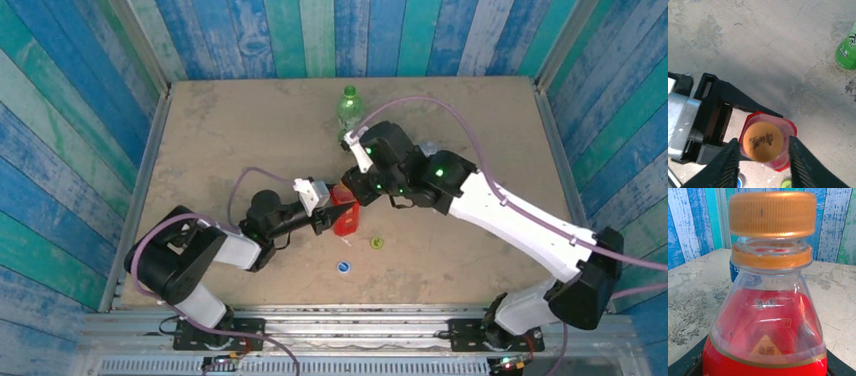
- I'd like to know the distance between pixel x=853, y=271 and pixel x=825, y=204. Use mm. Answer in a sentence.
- distance from pixel x=853, y=271 to pixel x=825, y=204 is roughly 272 mm
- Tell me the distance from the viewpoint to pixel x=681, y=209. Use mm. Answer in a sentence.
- Relative to the camera, pixel x=681, y=209 sits at a depth of 583 mm.
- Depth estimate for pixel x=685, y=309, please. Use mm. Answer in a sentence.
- Pixel x=685, y=309 is at a depth of 352 mm.
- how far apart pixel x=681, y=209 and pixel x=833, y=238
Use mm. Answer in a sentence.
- Pixel x=681, y=209 and pixel x=833, y=238 are 611 mm apart.
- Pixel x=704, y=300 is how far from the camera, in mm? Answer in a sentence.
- The range from the camera to pixel x=704, y=300 is 383 mm.
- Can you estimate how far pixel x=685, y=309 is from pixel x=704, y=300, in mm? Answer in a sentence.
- The 3D distance between pixel x=704, y=300 and pixel x=685, y=309 comes to 48 mm.
